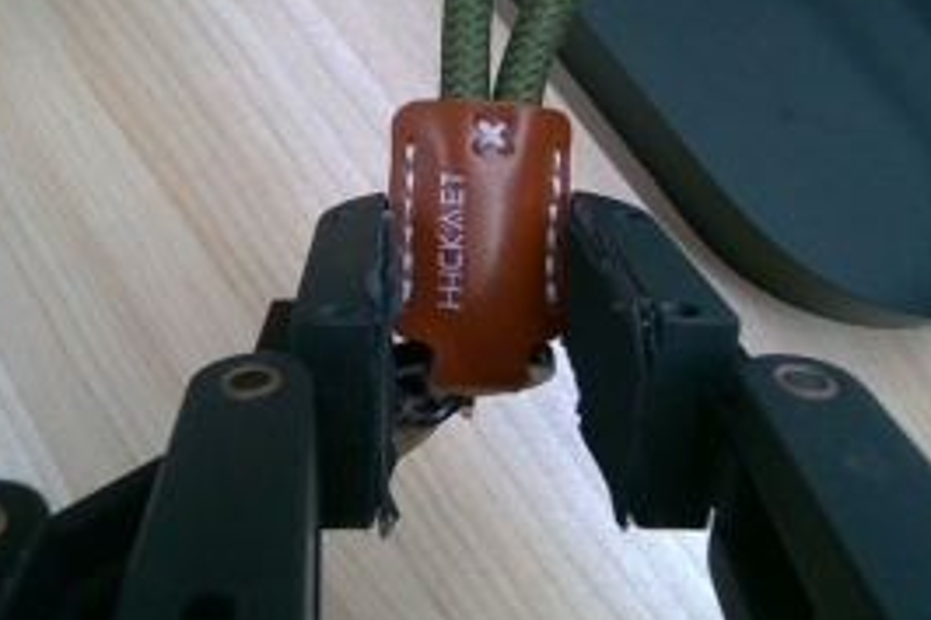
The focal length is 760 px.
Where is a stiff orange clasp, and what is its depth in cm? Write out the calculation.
Location: (481, 152)
Opposite edges: (479, 103), (479, 390)
Apparent span = 390 − 103 = 287 px
True span ≈ 3.7 cm
Depth = focal length × true span / apparent span = 760 × 3.7 / 287 = 9.8 cm
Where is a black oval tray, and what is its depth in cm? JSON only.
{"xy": [862, 50], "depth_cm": 25.3}
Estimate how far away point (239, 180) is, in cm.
23.4
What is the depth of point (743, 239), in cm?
21.7
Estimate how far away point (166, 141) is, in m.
0.236
